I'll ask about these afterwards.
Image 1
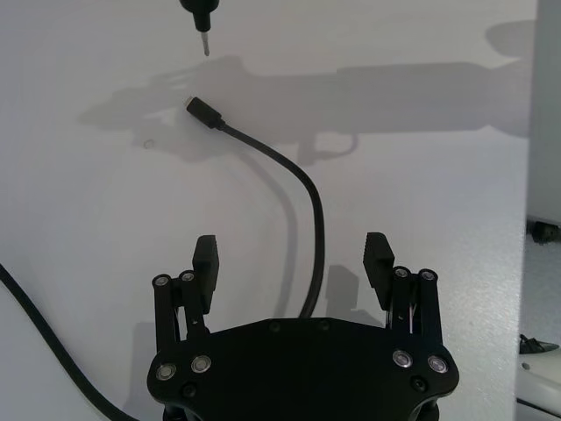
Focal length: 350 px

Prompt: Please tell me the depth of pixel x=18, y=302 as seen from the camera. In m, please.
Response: 0.195 metres.

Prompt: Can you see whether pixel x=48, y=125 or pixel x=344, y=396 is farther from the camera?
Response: Pixel x=48, y=125.

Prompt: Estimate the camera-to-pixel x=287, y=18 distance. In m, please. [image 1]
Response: 0.328 metres.

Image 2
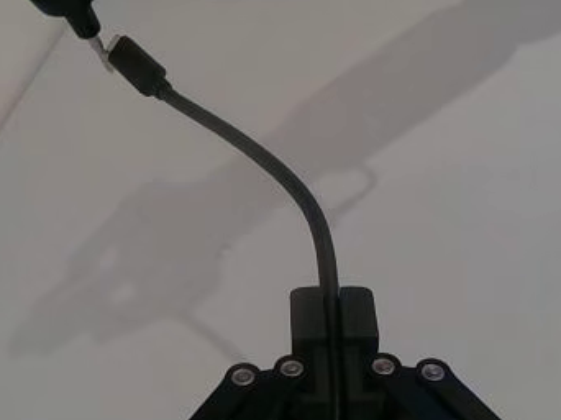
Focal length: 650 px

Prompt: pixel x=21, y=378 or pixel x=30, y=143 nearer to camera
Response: Pixel x=21, y=378.

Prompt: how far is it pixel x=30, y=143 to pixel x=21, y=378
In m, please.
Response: 0.219 metres.

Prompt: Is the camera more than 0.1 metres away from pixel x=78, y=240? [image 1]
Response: Yes.

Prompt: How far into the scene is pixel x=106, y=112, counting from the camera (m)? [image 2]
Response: 0.487 metres.

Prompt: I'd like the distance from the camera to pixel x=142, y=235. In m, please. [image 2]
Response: 0.378 metres.

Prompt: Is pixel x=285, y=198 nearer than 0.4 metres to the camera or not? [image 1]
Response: Yes.

